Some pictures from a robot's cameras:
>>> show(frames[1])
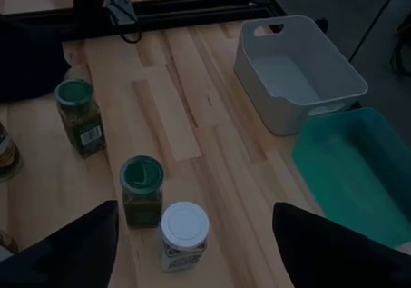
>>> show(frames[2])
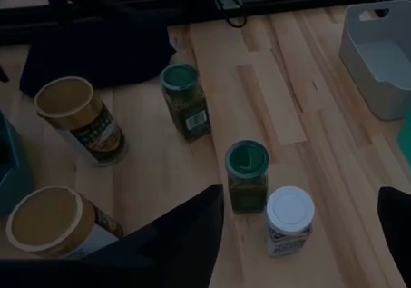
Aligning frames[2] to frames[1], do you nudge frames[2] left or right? left
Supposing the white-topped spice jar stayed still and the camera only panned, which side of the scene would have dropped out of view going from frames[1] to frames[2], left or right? right
